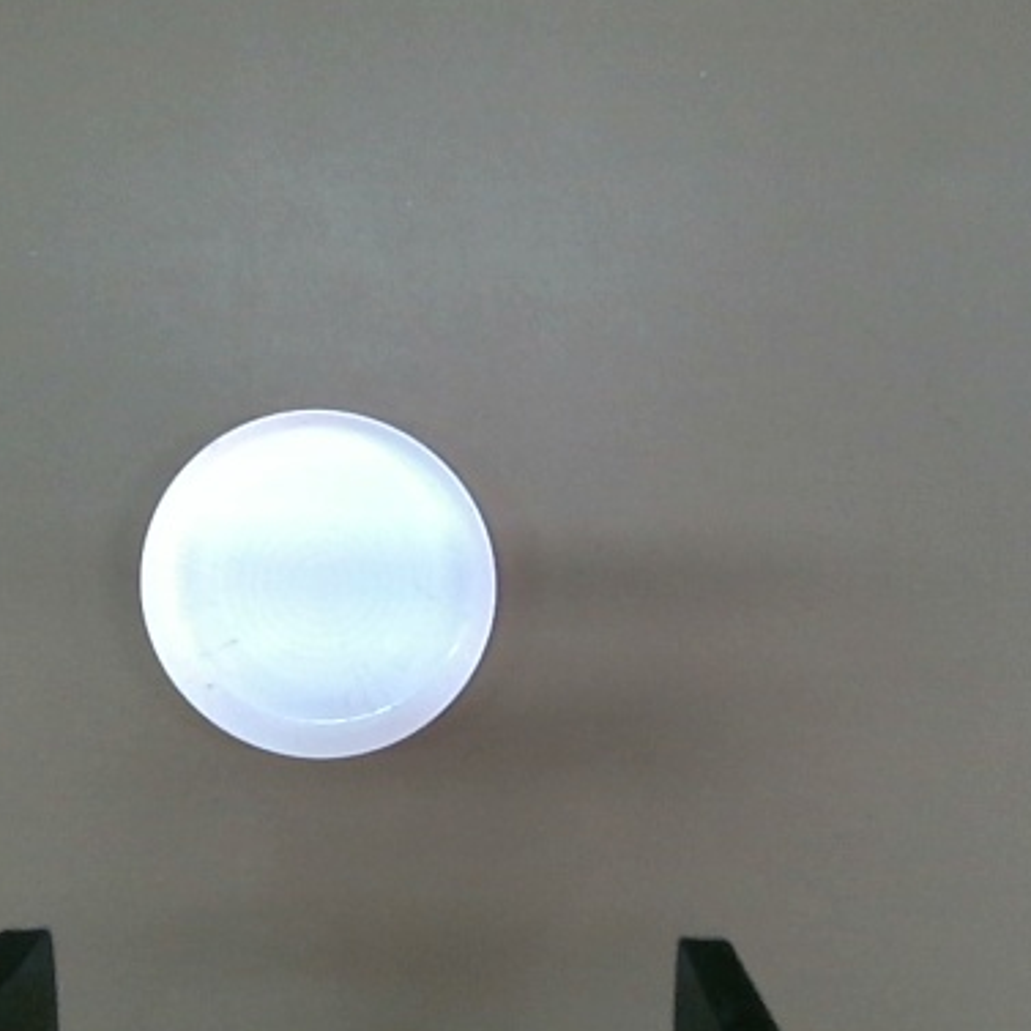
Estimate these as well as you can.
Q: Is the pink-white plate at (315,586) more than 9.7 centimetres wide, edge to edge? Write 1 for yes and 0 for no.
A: 1
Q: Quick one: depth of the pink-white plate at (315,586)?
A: 55.9 centimetres
